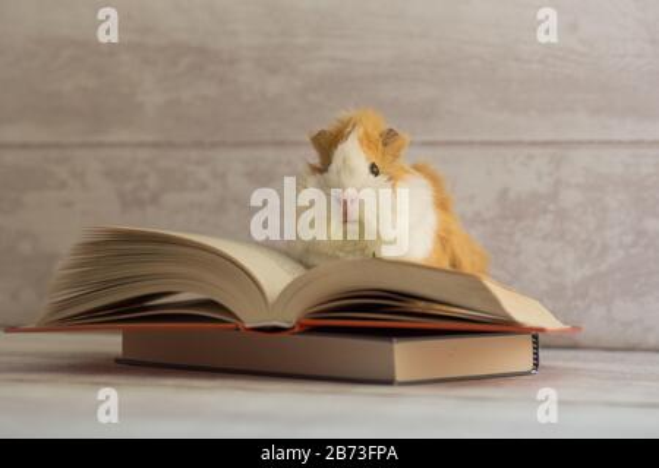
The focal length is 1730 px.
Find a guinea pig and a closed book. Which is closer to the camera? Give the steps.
Guinea pig: at (378, 171), depth ≈ 99.4 cm
Closed book: at (337, 353), depth ≈ 88.9 cm
Depths: 88.9 < 99.4
Answer: closed book
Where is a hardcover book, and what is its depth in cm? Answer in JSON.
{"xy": [268, 288], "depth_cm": 88.9}
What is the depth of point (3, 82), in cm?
127.3
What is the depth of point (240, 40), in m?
1.244
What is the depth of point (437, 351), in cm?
89.1
